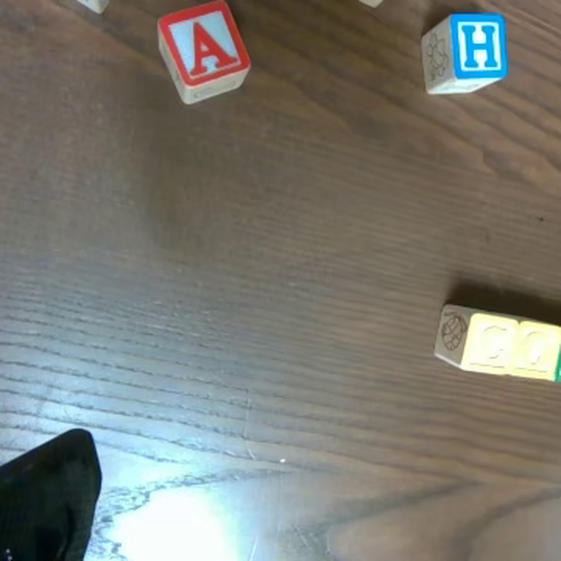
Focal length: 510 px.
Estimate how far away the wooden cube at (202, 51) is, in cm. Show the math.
True size ≈ 3.2 cm
Endpoints: (167, 64), (240, 38)
Size in the image = √((240 − 167)² + (64 − 38)²) = 77 px
Distance = focal length × true size / size in the image = 510 × 3.2 / 77 = 21.2 cm
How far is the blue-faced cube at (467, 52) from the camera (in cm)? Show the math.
True size ≈ 4.1 cm
Endpoints: (423, 55), (506, 51)
Size in the image = √((506 − 423)² + (55 − 51)²) = 83 px
Distance = focal length × true size / size in the image = 510 × 4.1 / 83 = 25.2 cm
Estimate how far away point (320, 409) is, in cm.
27.0
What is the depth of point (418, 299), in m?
0.281
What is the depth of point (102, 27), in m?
0.220
